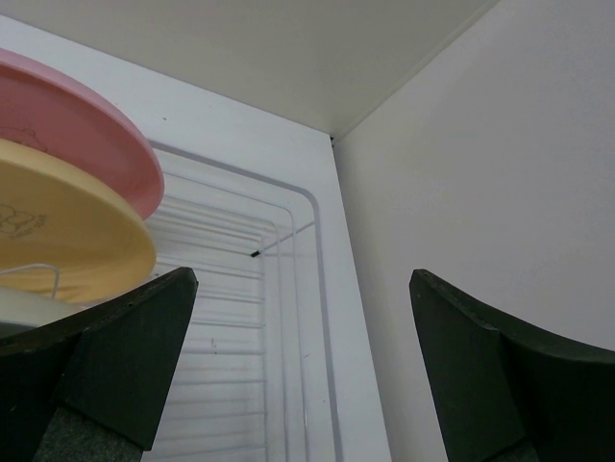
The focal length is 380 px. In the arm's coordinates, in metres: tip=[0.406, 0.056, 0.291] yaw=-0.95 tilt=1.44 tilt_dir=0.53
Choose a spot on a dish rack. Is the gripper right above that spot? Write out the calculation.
Dish rack: at (251, 398)
Going straight down, the gripper lands at: (144, 376)
Gap right in the picture ≈ 0.112 m
Gap up in the picture ≈ -0.010 m
Picture right, in the arm's axes = (cos(yaw), sin(yaw)) = (cos(-0.95), sin(-0.95)) = (0.582, -0.813)
Picture up, in the arm's axes = (-sin(yaw), cos(yaw)) = (0.813, 0.582)
Move = gap right · picture right + gap up · picture up = 0.112 · (0.582, -0.813) + (-0.010) · (0.813, 0.582) = (0.057, -0.097) m
Target = tip + move = (0.406, 0.056) + (0.057, -0.097) = (0.463, -0.041) m
Distance to move = √(0.057² + (-0.097)²) = 0.113 m
Lined up (within 0.02 m)? 0.113 ≥ 0.02, so no
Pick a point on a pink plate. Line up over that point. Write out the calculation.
Pink plate: at (52, 115)
Going straight down, the gripper lands at: (144, 376)
Gap right in the picture ≈ -0.115 m
Gap up in the picture ≈ 0.107 m
Picture right, in the arm's axes = (cos(yaw), sin(yaw)) = (cos(-0.95), sin(-0.95)) = (0.582, -0.813)
Picture up, in the arm's axes = (-sin(yaw), cos(yaw)) = (0.813, 0.582)
Move = gap right · picture right + gap up · picture up = -0.115 · (0.582, -0.813) + 0.107 · (0.813, 0.582) = (0.020, 0.156) m
Target = tip + move = (0.406, 0.056) + (0.020, 0.156) = (0.426, 0.212) m
Distance to move = √(0.020² + 0.156²) = 0.157 m
Lined up before moving (within 0.02 m)? 0.157 ≥ 0.02, so no
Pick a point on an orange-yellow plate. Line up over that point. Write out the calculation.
Orange-yellow plate: at (64, 220)
Going straight down, the gripper lands at: (144, 376)
Gap right in the picture ≈ -0.091 m
Gap up in the picture ≈ 0.057 m
Picture right, in the arm's axes = (cos(yaw), sin(yaw)) = (cos(-0.95), sin(-0.95)) = (0.582, -0.813)
Picture up, in the arm's axes = (-sin(yaw), cos(yaw)) = (0.813, 0.582)
Move = gap right · picture right + gap up · picture up = -0.091 · (0.582, -0.813) + 0.057 · (0.813, 0.582) = (-0.007, 0.107) m
Target = tip + move = (0.406, 0.056) + (-0.007, 0.107) = (0.399, 0.163) m
Distance to move = √((-0.007)² + 0.107²) = 0.107 m
Lined up before moving (within 0.02 m)? 0.107 ≥ 0.02, so no
